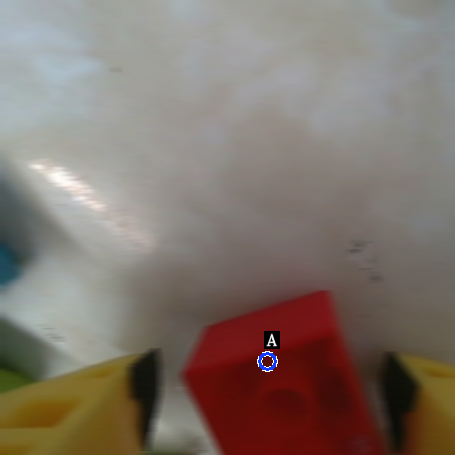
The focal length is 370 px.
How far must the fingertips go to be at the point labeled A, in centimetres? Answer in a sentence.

The gap is 2 centimetres.

